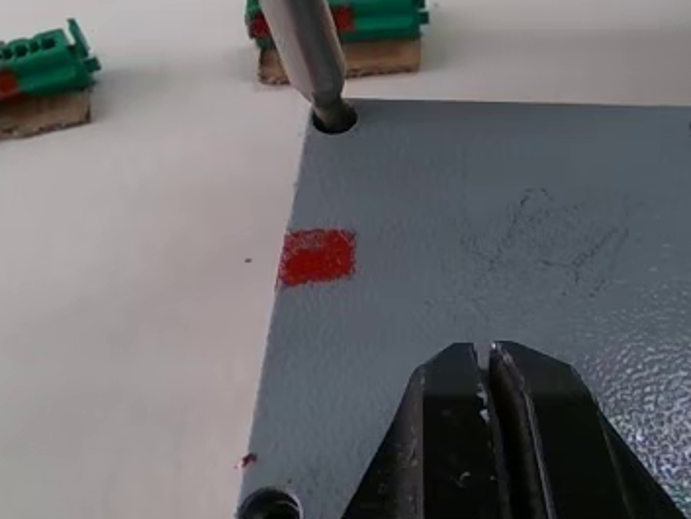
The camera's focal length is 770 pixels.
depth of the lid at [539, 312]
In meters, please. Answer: Approximately 0.103m.
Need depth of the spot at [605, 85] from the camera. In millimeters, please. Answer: Approximately 206mm.
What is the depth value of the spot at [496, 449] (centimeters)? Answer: Approximately 7.7cm.
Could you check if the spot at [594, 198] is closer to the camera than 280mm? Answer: Yep.
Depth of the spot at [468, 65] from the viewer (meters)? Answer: Approximately 0.215m.
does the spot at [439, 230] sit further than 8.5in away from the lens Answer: Nope.
